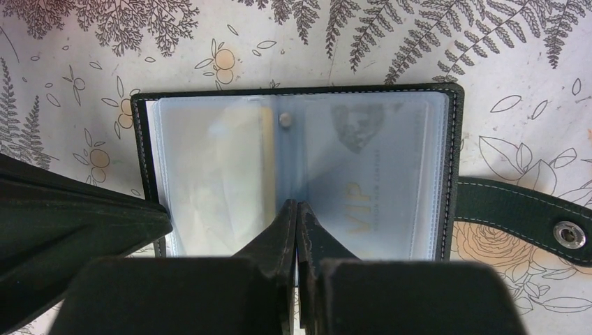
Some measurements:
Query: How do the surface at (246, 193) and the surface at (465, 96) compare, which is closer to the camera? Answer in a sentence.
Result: Out of the surface at (246, 193) and the surface at (465, 96), closest to the camera is the surface at (465, 96).
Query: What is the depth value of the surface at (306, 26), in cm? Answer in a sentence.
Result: The surface at (306, 26) has a depth from the camera of 13.6 cm.
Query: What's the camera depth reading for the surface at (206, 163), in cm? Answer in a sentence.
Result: The distance from the camera to the surface at (206, 163) is 15.4 cm.
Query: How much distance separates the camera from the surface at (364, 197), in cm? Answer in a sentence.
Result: The surface at (364, 197) has a depth from the camera of 14.3 cm.
